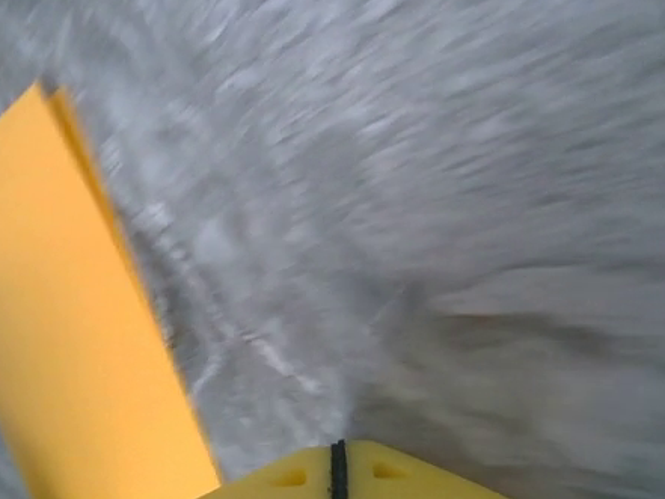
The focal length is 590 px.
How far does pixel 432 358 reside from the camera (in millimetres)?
83

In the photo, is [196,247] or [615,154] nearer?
[615,154]

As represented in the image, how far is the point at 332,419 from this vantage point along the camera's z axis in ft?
0.317

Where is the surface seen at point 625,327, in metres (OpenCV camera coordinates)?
(0.033, 0.009, 0.067)

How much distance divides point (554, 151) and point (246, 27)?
4.8cm

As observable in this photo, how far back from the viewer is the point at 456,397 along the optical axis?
0.082 m

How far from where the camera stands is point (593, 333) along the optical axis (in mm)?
69

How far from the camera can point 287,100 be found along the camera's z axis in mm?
85

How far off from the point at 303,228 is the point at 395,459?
0.036 metres

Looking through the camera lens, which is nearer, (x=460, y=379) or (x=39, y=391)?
(x=460, y=379)

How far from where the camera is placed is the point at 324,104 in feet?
0.269

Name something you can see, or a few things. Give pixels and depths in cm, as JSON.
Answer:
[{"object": "paper", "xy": [59, 327], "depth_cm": 14.1}]

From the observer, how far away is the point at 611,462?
0.234 ft

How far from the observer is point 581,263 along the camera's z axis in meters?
0.068

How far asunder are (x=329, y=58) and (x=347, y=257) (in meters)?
0.028

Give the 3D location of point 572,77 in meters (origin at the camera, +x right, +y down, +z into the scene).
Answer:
(0.026, -0.018, 0.063)

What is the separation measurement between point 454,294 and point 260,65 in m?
0.043

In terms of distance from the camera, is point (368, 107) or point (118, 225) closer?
point (368, 107)
